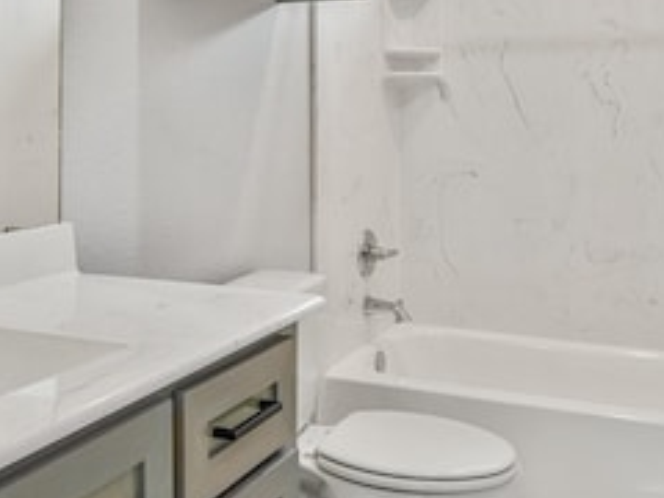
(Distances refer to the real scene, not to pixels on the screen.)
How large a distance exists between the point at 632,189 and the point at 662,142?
0.19m

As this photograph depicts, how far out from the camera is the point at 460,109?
10.5ft

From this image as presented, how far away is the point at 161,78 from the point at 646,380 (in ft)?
6.56

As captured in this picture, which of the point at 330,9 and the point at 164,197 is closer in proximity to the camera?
the point at 164,197

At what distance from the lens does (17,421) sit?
2.86ft

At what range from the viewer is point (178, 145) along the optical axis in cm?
186

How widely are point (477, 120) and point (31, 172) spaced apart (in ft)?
6.46

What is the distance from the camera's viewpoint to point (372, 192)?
3.05m

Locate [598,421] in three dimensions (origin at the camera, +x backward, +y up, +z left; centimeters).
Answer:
(-248, -46, -74)

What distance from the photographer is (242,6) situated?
205cm

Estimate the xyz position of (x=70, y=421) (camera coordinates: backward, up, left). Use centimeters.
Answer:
(-89, -17, 26)

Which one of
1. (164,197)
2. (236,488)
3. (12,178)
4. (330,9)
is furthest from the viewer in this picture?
(330,9)

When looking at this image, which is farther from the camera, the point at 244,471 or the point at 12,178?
the point at 12,178

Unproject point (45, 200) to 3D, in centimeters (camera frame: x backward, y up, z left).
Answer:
(-163, 10, 54)

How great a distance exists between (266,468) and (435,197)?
2.08 meters

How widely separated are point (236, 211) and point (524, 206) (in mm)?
1389

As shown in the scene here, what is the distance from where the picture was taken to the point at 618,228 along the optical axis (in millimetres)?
3047

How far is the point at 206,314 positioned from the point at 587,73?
2.15 metres

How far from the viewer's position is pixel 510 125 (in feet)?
10.3

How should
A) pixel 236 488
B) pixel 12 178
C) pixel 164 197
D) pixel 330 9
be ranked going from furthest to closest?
pixel 330 9 → pixel 164 197 → pixel 12 178 → pixel 236 488

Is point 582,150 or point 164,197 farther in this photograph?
point 582,150

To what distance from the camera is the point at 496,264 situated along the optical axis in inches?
127

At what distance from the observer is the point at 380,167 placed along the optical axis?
3.13 m
